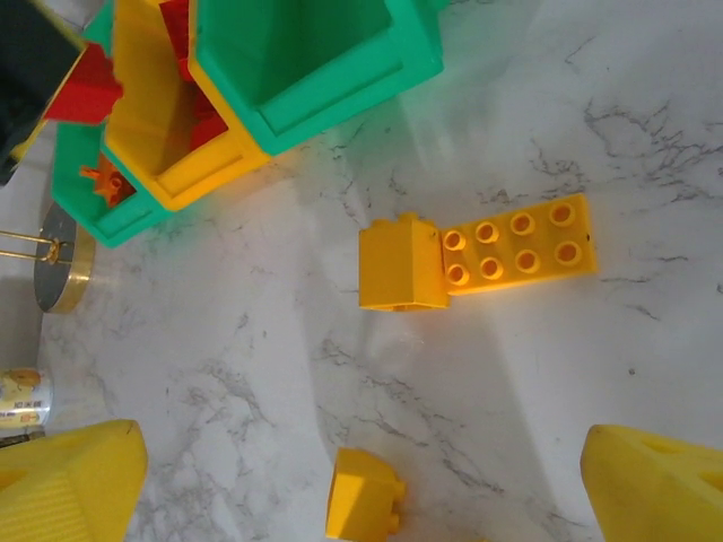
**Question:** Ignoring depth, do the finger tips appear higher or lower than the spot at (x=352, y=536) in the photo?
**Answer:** higher

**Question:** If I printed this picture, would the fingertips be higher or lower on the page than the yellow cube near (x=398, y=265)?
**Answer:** lower

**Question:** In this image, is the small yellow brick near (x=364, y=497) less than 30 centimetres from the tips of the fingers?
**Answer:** yes

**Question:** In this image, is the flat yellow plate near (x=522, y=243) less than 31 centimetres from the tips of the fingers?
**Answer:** yes

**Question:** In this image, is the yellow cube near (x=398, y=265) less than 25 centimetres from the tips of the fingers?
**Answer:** yes

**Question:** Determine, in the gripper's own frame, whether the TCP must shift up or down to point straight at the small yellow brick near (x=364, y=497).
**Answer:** down

